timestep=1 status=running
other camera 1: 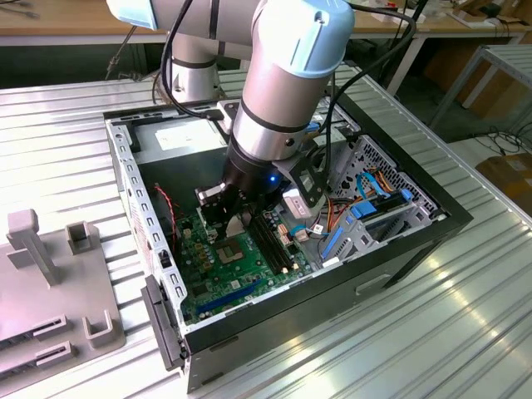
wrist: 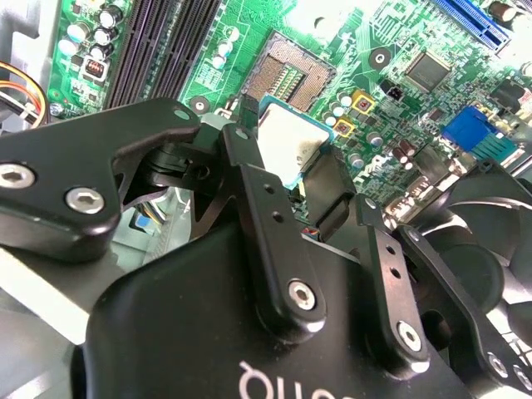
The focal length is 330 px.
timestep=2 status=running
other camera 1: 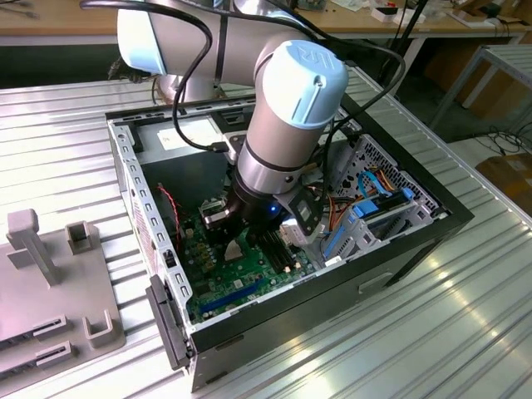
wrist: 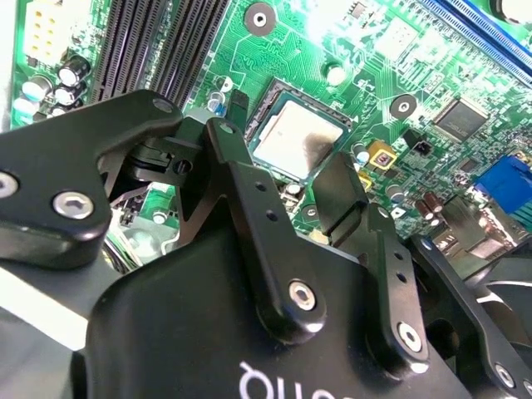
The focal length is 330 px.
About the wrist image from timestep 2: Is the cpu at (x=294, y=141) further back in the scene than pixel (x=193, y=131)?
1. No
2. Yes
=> 2.
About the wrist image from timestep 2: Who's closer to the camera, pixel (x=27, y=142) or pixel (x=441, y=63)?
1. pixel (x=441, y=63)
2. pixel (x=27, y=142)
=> 2.
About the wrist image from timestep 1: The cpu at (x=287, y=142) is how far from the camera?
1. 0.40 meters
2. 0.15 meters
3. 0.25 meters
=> 2.
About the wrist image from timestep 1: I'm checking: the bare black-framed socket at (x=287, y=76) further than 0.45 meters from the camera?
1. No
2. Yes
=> 1.
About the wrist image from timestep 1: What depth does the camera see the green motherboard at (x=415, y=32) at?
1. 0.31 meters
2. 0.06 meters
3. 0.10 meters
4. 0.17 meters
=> 4.
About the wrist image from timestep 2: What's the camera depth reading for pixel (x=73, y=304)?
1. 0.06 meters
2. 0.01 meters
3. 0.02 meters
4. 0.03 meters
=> 1.
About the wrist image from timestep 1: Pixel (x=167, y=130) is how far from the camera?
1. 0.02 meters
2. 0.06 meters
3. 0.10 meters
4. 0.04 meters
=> 3.
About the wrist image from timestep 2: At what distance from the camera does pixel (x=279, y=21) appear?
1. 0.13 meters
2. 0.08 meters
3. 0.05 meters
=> 1.
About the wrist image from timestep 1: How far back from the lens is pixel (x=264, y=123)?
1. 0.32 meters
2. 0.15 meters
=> 2.
